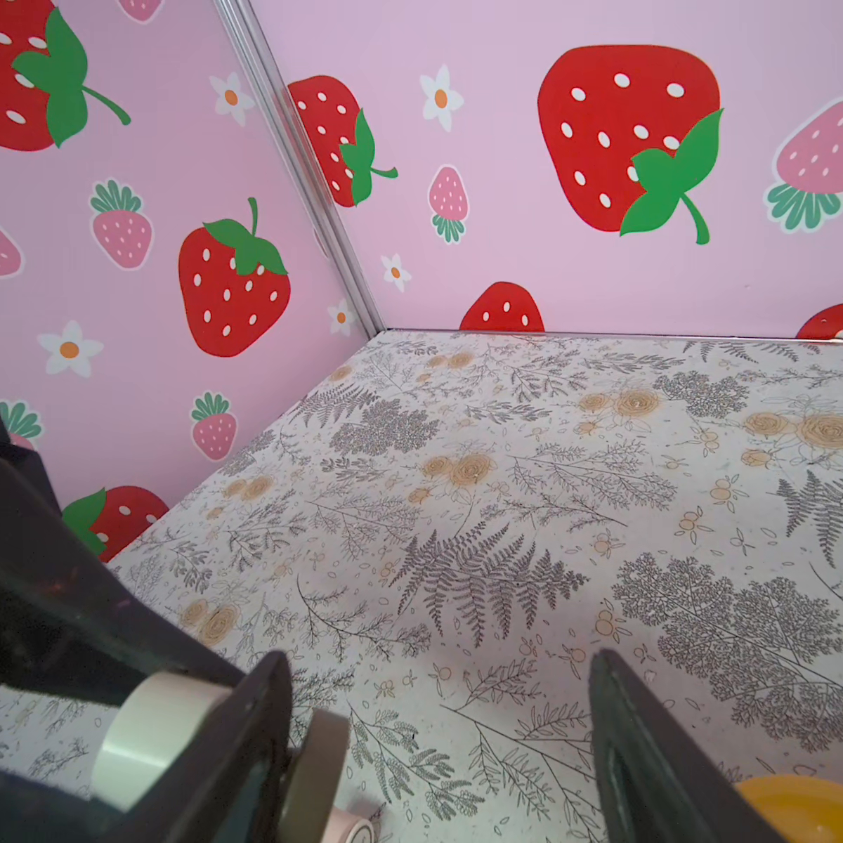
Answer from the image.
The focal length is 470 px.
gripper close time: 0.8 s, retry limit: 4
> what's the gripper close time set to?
0.8 s
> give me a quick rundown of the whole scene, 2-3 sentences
A wrist camera looks across a surface covered in a printed pattern of ferns, leaves and flowers. Behind it are two panels with a fruit and flower print, meeting at a corner. Dark gripper parts fill the lower left and bottom, with a rounded object partly in view at the lower right.
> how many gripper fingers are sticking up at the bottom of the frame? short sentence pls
There are two gripper fingers.
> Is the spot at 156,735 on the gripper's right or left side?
left
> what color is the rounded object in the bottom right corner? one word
Yellow
